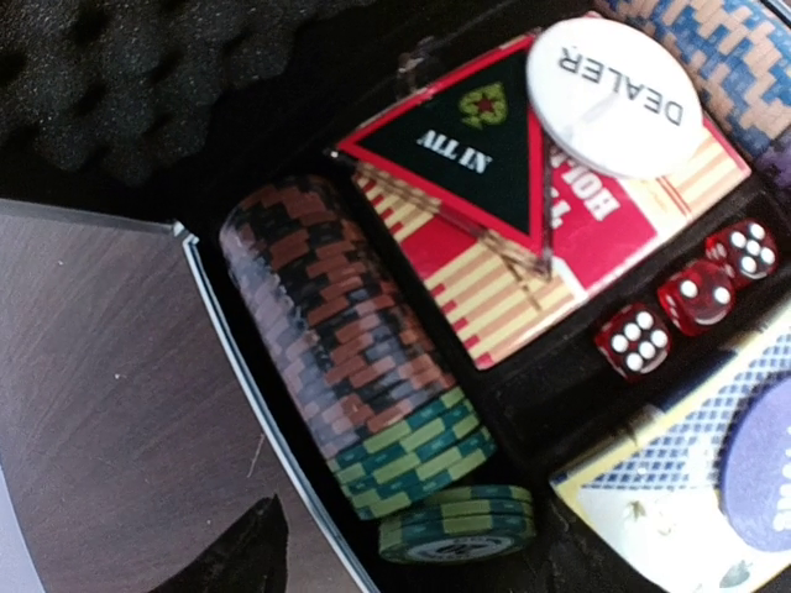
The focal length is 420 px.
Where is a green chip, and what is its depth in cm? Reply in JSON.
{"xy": [433, 410], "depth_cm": 8.8}
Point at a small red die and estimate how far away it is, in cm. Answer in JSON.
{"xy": [633, 340], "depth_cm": 9.1}
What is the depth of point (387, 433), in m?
0.085
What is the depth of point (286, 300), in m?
0.095
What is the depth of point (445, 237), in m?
0.104
